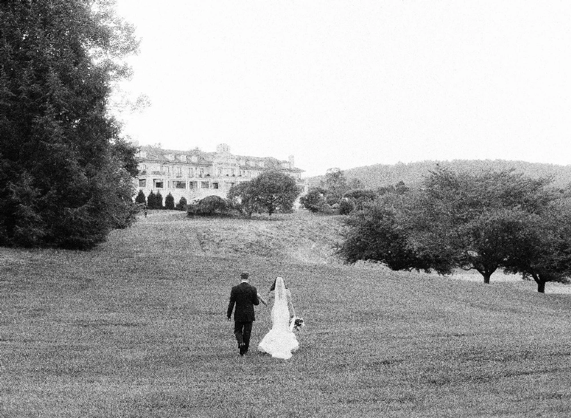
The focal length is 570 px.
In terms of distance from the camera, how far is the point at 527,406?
9930 mm

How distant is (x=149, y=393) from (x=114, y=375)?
5.97 ft

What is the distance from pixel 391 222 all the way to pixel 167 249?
17.4 meters

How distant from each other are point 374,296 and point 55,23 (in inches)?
846

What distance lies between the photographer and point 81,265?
27844mm

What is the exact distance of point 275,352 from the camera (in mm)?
13516

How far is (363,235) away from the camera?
4669cm

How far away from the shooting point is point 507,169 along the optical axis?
154ft

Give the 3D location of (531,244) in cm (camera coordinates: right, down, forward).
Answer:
(1512, 219, 3481)

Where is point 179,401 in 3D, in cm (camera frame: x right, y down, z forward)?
(-191, 345, 1015)

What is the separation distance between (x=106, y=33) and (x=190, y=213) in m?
37.7

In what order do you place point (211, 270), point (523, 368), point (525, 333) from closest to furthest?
point (523, 368), point (525, 333), point (211, 270)

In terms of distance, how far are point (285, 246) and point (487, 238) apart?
2649cm

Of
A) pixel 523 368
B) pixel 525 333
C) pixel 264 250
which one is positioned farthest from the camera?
pixel 264 250

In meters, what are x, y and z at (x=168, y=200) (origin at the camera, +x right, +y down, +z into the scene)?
(-16.48, -1.17, 79.88)

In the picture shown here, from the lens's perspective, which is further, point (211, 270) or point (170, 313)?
point (211, 270)

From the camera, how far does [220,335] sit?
16344mm

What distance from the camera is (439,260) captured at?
1721 inches

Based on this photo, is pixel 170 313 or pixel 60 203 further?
pixel 60 203

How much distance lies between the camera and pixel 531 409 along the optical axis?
32.1 ft

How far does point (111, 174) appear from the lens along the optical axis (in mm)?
31609

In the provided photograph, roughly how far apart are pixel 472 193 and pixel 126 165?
89.6 feet

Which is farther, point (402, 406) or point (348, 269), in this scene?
point (348, 269)
